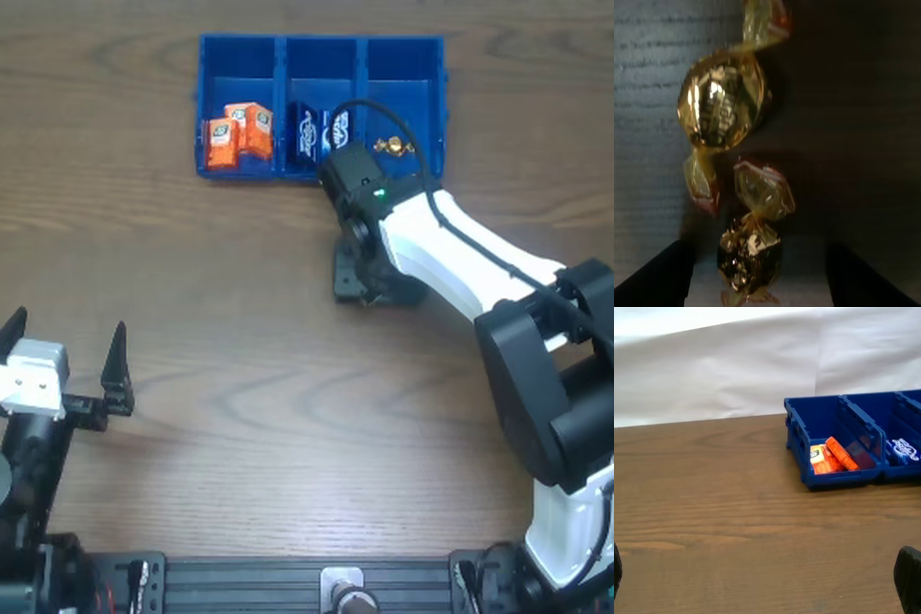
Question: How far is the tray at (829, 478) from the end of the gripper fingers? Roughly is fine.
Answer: 29 cm

